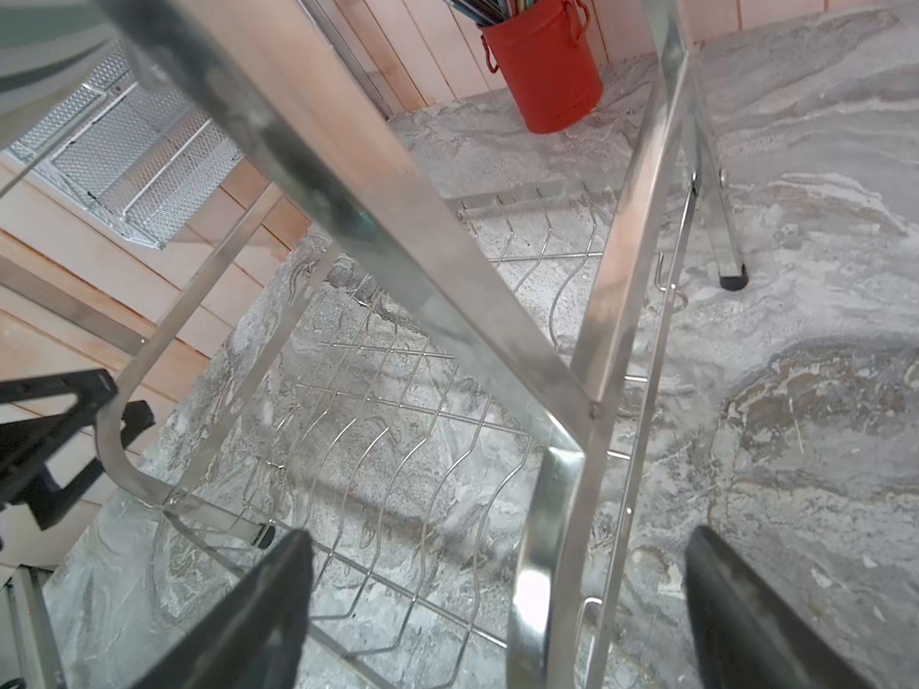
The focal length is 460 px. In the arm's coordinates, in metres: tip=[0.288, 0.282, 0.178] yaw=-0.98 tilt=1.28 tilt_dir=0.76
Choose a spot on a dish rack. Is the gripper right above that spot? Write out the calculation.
Dish rack: at (436, 398)
Where the gripper would land: (551, 588)
Offset right in the image ≈ -0.139 m
Offset up in the image ≈ 0.162 m
Image right, in the arm's axes = (cos(yaw), sin(yaw)) = (cos(-0.98), sin(-0.98)) = (0.557, -0.830)
Image up, in the arm's axes = (-sin(yaw), cos(yaw)) = (0.830, 0.557)
Move = offset right × image right + offset up × image up = -0.139 × (0.557, -0.830) + 0.162 × (0.830, 0.557) = (0.057, 0.206) m
Goal = tip + move = (0.288, 0.282) + (0.057, 0.206) = (0.345, 0.488) m
Length of the move = √(0.057² + 0.206²) = 0.214 m
Lined up (within 0.02 m)? 0.214 ≥ 0.02, so no
